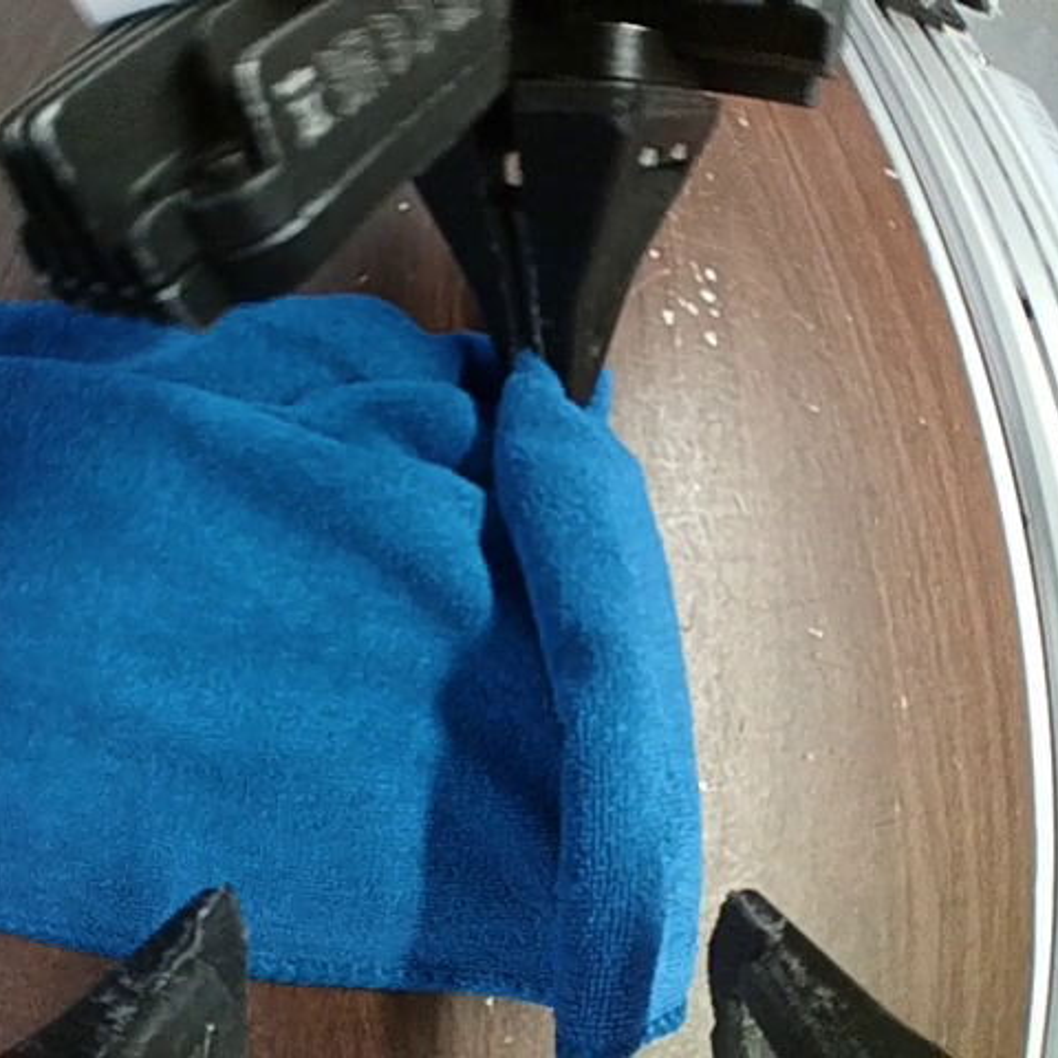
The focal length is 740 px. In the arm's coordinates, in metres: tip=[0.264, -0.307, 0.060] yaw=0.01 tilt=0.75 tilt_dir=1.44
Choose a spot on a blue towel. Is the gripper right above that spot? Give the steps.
Blue towel: at (278, 605)
Spot straight below the gripper: (448, 891)
Offset right in the picture ≈ -0.034 m
Offset up in the picture ≈ 0.056 m
Picture right, in the arm's axes = (cos(yaw), sin(yaw)) = (cos(0.01), sin(0.01)) = (1.000, 0.010)
Picture up, in the arm's axes = (-sin(yaw), cos(yaw)) = (-0.010, 1.000)
Move = offset right * picture right + offset up * picture up = -0.034 * (1.000, 0.010) + 0.056 * (-0.010, 1.000) = (-0.035, 0.056) m
New position = tip + move = (0.264, -0.307) + (-0.035, 0.056) = (0.229, -0.251) m
Length of the move = sqrt((-0.035)^2 + 0.056^2) = 0.066 m
Lined up (within 0.02 m)? 0.066 >= 0.02, so no
